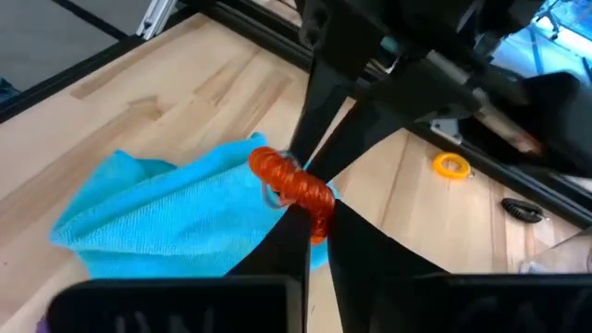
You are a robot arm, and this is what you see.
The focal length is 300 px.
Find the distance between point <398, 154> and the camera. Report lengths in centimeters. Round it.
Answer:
42 cm
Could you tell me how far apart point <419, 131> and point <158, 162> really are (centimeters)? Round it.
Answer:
36 cm
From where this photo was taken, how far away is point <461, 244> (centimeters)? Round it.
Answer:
36 cm
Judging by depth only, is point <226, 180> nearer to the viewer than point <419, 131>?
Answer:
yep
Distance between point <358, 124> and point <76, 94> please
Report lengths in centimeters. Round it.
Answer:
33 cm
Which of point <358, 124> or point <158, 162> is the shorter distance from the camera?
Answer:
point <358, 124>
